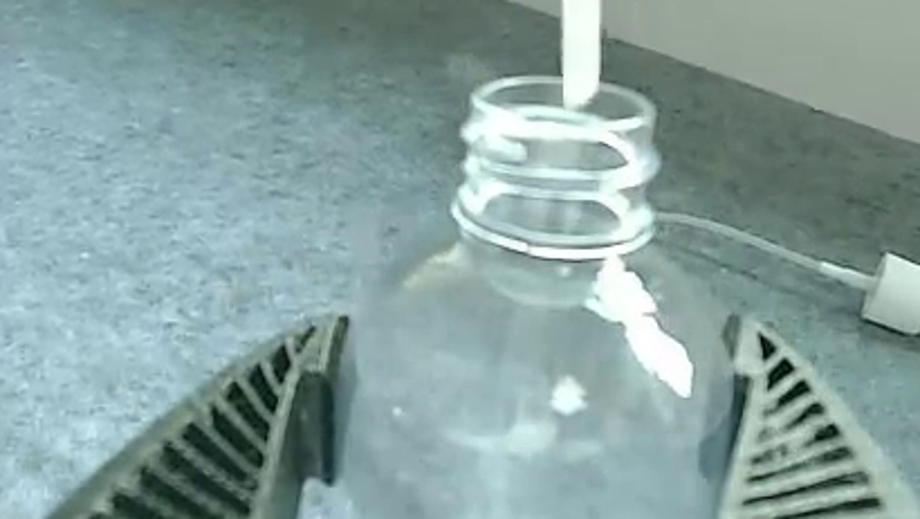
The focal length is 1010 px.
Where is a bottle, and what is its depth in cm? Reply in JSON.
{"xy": [537, 376], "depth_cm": 10.3}
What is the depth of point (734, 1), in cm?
47.1
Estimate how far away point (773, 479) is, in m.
0.096
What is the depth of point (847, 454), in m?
0.098
